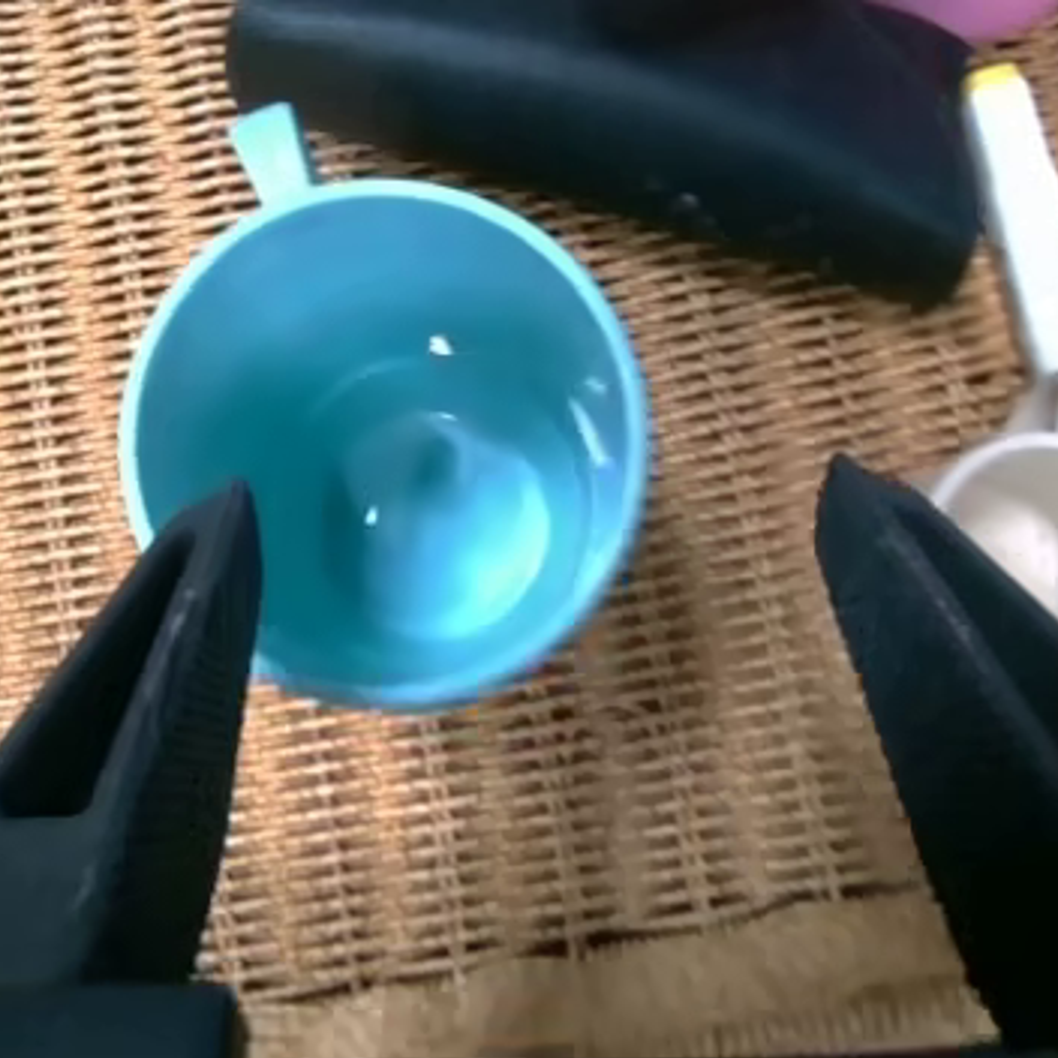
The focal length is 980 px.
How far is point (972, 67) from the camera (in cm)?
24.1
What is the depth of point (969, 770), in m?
0.087
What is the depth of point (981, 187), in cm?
23.4
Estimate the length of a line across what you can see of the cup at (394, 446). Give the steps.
True size ≈ 7.9 cm
Edge pixels: (143, 335), (630, 551)
Size in the image = √((630 - 143)² + (551 - 335)²) = 533 px
